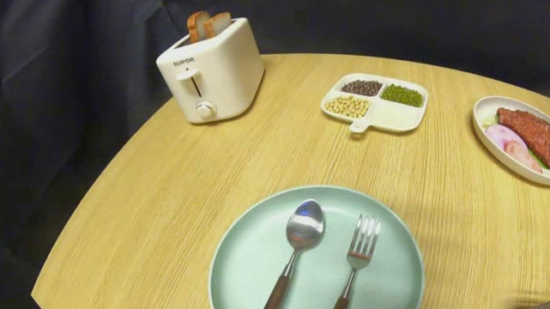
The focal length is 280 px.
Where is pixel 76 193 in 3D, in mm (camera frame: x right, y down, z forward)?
(-613, 89, 706)

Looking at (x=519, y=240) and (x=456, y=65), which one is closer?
(x=519, y=240)

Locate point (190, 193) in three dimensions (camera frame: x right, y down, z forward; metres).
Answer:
(-0.124, 0.060, 0.392)

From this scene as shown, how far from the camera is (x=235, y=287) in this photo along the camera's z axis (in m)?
0.255

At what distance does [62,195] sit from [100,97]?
14.71 inches

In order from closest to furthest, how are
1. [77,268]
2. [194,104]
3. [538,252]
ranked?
[538,252], [77,268], [194,104]

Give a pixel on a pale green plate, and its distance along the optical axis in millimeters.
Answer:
(383, 304), 209 millimeters

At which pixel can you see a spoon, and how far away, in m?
[293, 261], 0.262 m

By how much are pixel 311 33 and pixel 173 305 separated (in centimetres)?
79.5

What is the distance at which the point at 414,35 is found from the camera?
1.953 ft

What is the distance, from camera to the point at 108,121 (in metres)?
0.841

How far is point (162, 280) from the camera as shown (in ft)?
0.954

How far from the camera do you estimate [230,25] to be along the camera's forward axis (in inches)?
18.48

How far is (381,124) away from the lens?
400mm

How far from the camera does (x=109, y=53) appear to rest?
0.749m

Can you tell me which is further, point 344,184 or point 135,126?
point 135,126

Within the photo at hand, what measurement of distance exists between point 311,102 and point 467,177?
1.008 ft

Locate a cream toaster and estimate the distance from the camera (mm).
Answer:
[212, 72], 419 mm

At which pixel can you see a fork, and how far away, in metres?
(345, 287), 0.233 metres

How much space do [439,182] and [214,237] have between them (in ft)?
0.966

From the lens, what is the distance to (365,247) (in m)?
0.260
